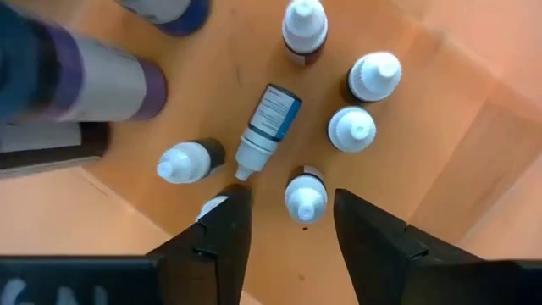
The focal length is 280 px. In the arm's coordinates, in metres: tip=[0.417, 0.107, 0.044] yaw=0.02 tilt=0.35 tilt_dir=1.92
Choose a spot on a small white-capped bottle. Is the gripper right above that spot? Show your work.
Small white-capped bottle: pixel (351, 127)
Going straight down, the gripper lands at: (298, 202)
Offset right in the picture ≈ 0.018 m
Offset up in the picture ≈ 0.029 m
Picture right, in the arm's axes = (cos(yaw), sin(yaw)) = (cos(0.02), sin(0.02)) = (1.000, 0.020)
Picture up, in the arm's axes = (-sin(yaw), cos(yaw)) = (-0.020, 1.000)
Move = offset right × picture right + offset up × picture up = 0.018 × (1.000, 0.020) + 0.029 × (-0.020, 1.000) = (0.017, 0.029) m
Target = tip + move = (0.417, 0.107) + (0.017, 0.029) = (0.434, 0.136) m
Distance to move = √(0.017² + 0.029²) = 0.034 m
Lined up (within 0.02 m)? 0.034 ≥ 0.02, so no
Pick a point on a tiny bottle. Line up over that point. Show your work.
Tiny bottle: pixel (189, 162)
Going straight down, the gripper lands at: (298, 202)
Offset right in the picture ≈ -0.043 m
Offset up in the picture ≈ 0.016 m
Picture right, in the arm's axes = (cos(yaw), sin(yaw)) = (cos(0.02), sin(0.02)) = (1.000, 0.020)
Picture up, in the arm's axes = (-sin(yaw), cos(yaw)) = (-0.020, 1.000)
Move = offset right × picture right + offset up × picture up = -0.043 × (1.000, 0.020) + 0.016 × (-0.020, 1.000) = (-0.043, 0.015) m
Target = tip + move = (0.417, 0.107) + (-0.043, 0.015) = (0.374, 0.122) m
Distance to move = √((-0.043)² + 0.015²) = 0.046 m
Lined up before the move (within 0.02 m)? 0.046 ≥ 0.02, so no
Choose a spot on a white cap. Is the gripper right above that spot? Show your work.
White cap: pixel (375, 72)
Going straight down, the gripper lands at: (298, 202)
Offset right in the picture ≈ 0.026 m
Offset up in the picture ≈ 0.046 m
Picture right, in the arm's axes = (cos(yaw), sin(yaw)) = (cos(0.02), sin(0.02)) = (1.000, 0.020)
Picture up, in the arm's axes = (-sin(yaw), cos(yaw)) = (-0.020, 1.000)
Move = offset right × picture right + offset up × picture up = 0.026 × (1.000, 0.020) + 0.046 × (-0.020, 1.000) = (0.025, 0.047) m
Target = tip + move = (0.417, 0.107) + (0.025, 0.047) = (0.442, 0.154) m
Distance to move = √(0.025² + 0.047²) = 0.053 m
Lined up (within 0.02 m)? 0.053 ≥ 0.02, so no
